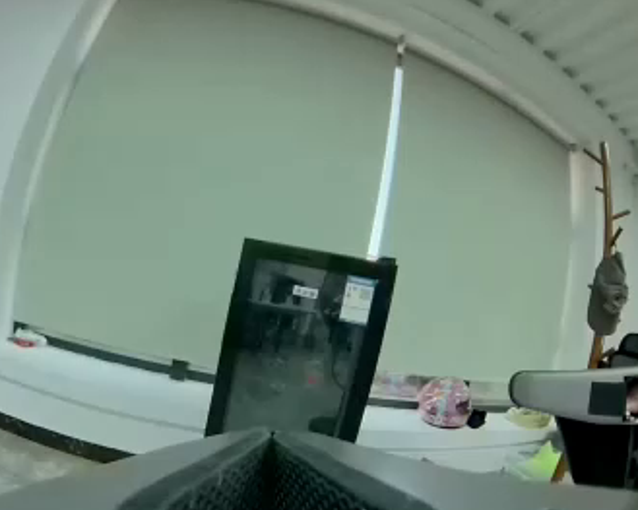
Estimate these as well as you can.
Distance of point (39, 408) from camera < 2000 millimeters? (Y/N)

Y

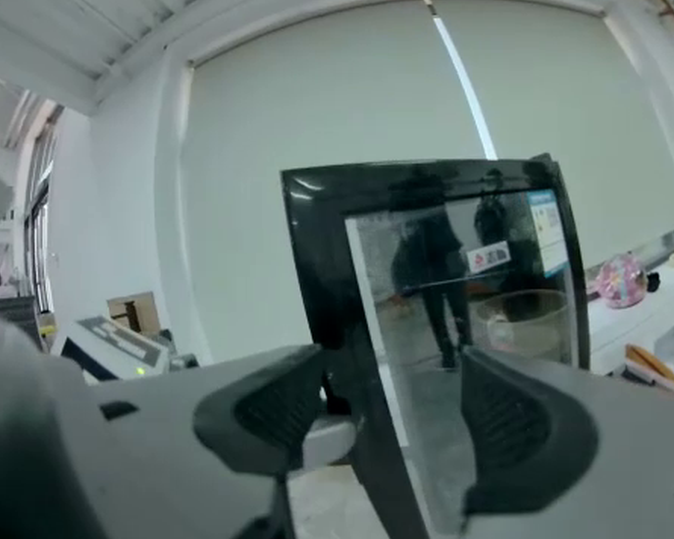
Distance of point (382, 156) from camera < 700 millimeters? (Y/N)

N

